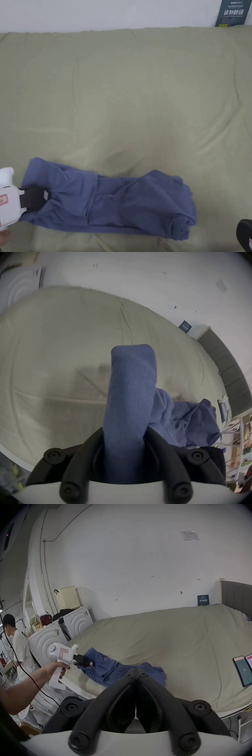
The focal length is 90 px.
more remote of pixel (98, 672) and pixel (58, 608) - pixel (58, 608)
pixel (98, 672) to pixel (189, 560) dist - 145.4 cm
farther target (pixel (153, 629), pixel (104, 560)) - pixel (104, 560)
